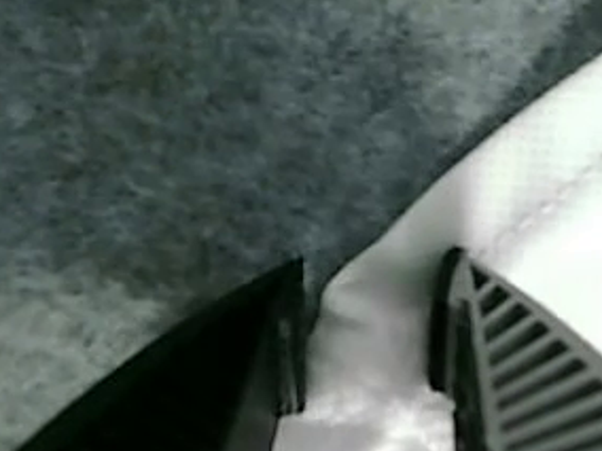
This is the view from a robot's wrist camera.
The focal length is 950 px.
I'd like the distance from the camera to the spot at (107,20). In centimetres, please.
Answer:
11.8
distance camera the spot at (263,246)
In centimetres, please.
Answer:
12.5
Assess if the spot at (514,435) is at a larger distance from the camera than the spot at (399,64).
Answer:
No.
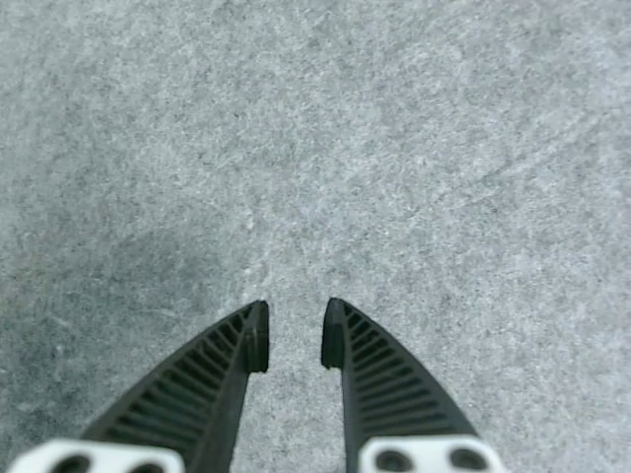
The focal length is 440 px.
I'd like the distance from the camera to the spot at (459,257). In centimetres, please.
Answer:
20.7
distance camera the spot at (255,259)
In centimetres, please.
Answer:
22.5
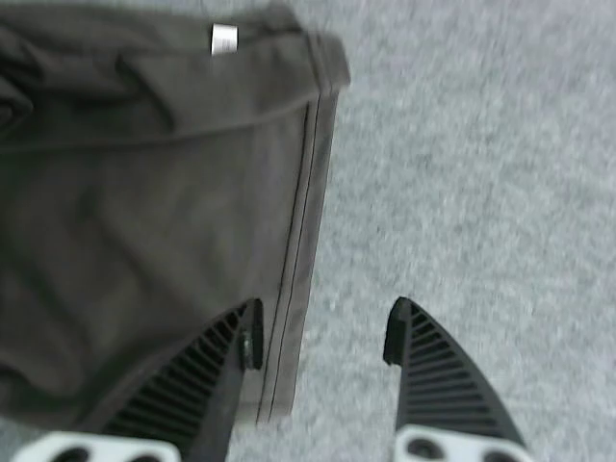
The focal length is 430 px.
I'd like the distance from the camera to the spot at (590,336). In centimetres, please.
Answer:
27.5
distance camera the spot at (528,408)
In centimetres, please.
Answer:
26.9
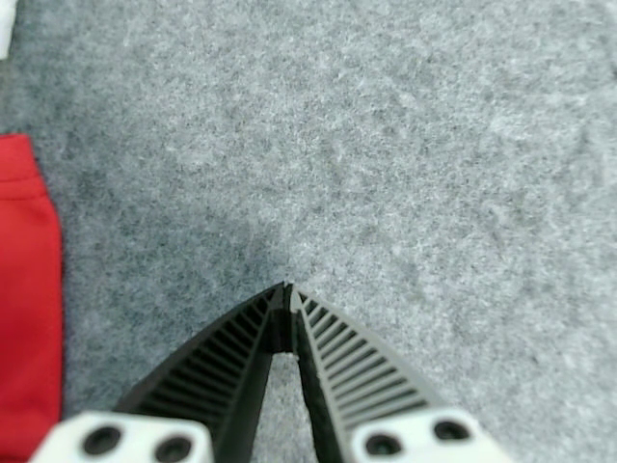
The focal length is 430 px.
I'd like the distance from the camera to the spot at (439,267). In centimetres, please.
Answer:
13.3
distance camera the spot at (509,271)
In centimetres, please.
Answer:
13.3
